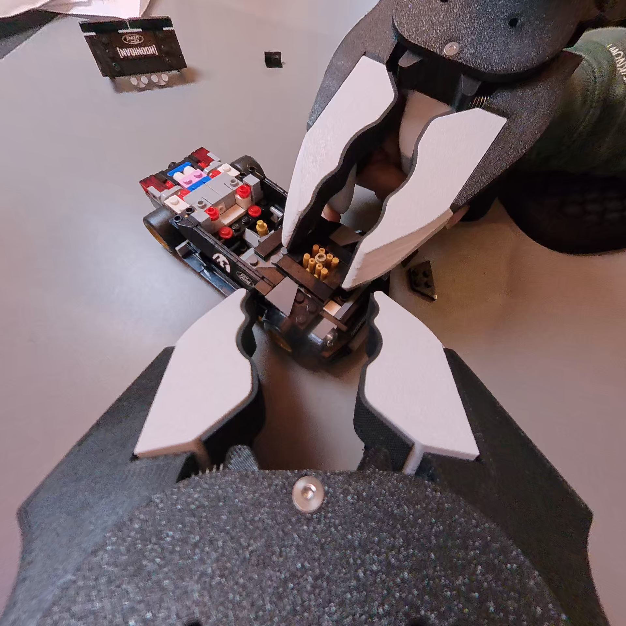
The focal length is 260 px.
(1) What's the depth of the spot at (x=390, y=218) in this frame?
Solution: 11.5 cm
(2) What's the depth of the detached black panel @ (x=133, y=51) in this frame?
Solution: 20.6 cm
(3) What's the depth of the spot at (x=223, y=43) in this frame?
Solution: 26.1 cm
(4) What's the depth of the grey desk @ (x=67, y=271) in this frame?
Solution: 15.4 cm
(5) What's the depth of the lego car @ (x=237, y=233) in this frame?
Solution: 15.1 cm
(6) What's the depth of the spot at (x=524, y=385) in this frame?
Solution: 16.5 cm
